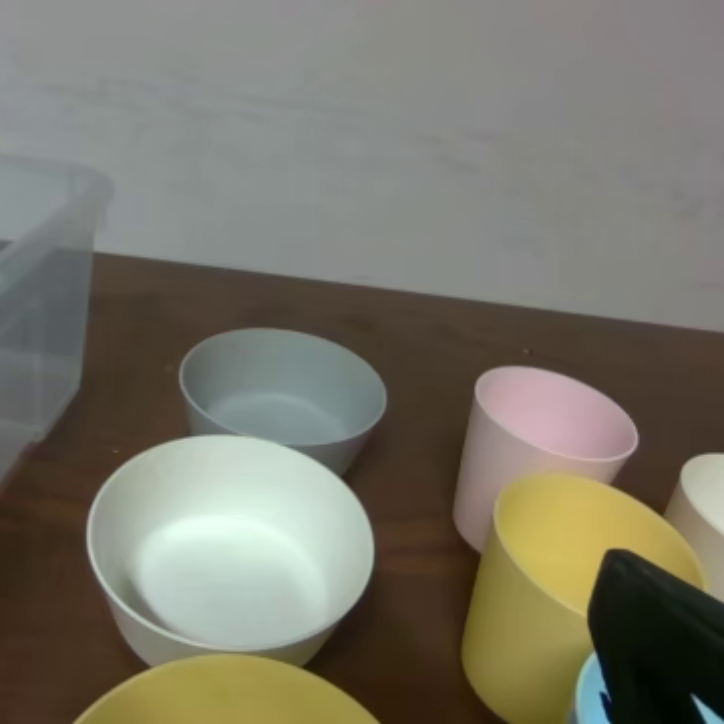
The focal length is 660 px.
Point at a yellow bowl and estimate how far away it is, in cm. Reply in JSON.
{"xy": [224, 686], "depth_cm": 21.7}
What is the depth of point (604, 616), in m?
0.090
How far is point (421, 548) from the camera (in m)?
0.337
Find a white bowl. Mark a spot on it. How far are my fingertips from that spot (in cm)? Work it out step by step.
Where the fingertips would meet: at (268, 599), depth ≈ 9.5 cm
White bowl: at (228, 523), depth ≈ 31.9 cm
Forward = object depth - fingertip depth = 31.9 - 9.5 = 22.4 cm
Right of the fingertips ≈ -2.0 cm
Down from the fingertips ≈ 4.5 cm
Total distance = √(forward² + right² + down²) = √(22.4² + (-2.0)² + 4.5²) = 22.9 cm
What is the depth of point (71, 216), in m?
0.311
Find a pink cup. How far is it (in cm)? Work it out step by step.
Position in the image: (550, 425)
Opposite edges: (458, 475), (603, 396)
Apparent span = √((603 - 458)² + (475 - 396)²) = 165 px
Actual span ≈ 8.4 cm
Depth = focal length · actual span / apparent span = 660 · 8.4 / 165 = 33.6 cm
